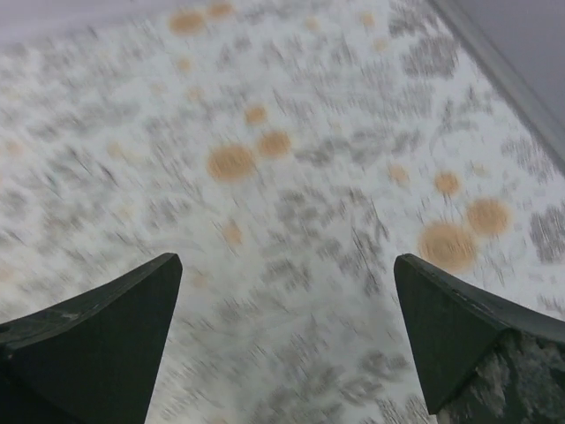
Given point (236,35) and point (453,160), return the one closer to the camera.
point (453,160)
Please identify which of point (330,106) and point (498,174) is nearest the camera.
point (498,174)
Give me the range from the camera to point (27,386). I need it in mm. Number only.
65
